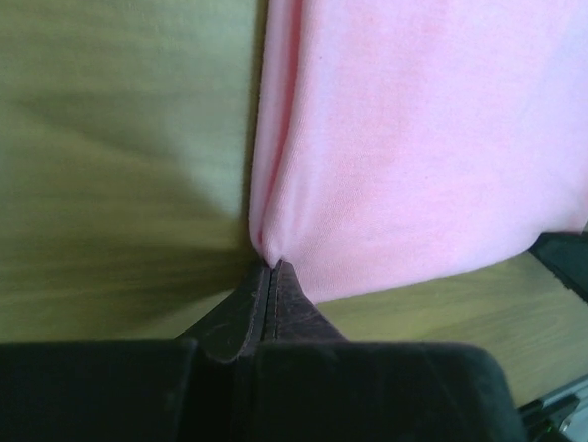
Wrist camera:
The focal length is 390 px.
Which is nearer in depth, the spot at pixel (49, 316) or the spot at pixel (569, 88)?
spot at pixel (49, 316)
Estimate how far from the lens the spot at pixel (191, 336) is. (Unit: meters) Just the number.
0.078
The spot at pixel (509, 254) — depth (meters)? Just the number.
0.233
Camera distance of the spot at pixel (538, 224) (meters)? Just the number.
0.234
